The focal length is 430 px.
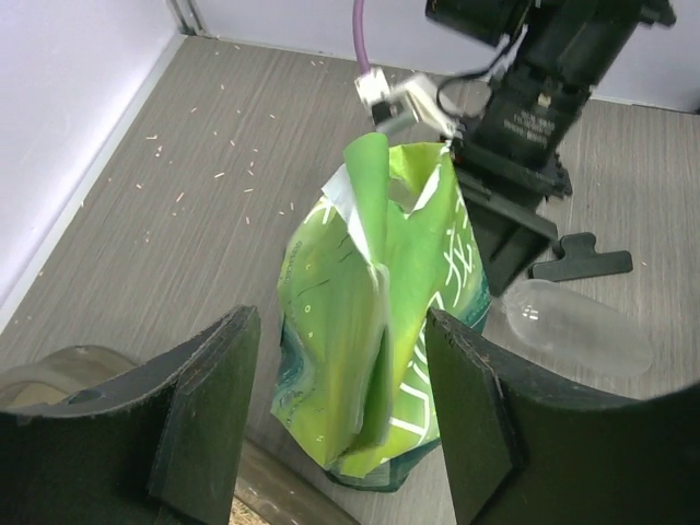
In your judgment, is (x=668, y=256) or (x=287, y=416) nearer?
(x=287, y=416)

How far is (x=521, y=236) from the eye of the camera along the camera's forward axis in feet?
0.98

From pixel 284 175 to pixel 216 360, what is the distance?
0.43 meters

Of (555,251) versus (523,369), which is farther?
(555,251)

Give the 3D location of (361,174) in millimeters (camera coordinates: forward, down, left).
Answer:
(162, -34, -4)

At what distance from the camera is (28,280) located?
47.5 centimetres

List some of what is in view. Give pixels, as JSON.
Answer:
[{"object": "green bag", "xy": [377, 328]}, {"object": "clear scoop", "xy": [581, 334]}]

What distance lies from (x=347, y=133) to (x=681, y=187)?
1.238 ft

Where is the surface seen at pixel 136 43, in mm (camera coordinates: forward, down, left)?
(580, -303, 293)

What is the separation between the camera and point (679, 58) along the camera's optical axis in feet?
1.66

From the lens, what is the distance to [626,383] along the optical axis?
385mm

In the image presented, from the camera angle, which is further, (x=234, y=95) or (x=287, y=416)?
(x=234, y=95)

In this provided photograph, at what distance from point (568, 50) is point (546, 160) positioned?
71mm

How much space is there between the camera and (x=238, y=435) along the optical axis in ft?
0.40

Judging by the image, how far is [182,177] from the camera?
515mm

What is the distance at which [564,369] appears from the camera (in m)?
0.39

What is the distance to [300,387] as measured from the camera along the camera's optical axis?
253mm

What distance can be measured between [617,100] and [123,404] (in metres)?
0.68
